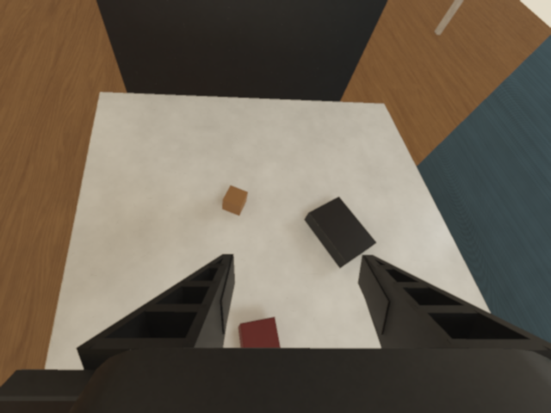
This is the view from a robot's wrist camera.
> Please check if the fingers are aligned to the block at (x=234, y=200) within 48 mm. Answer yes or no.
no
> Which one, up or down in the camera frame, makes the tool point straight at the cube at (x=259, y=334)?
down
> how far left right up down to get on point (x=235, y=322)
left 58 mm, down 206 mm
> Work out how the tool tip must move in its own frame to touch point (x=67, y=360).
left 235 mm, down 206 mm, forward 127 mm
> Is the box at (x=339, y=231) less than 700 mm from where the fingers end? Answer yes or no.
yes
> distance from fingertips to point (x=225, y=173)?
374 mm
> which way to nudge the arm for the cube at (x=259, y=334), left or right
left
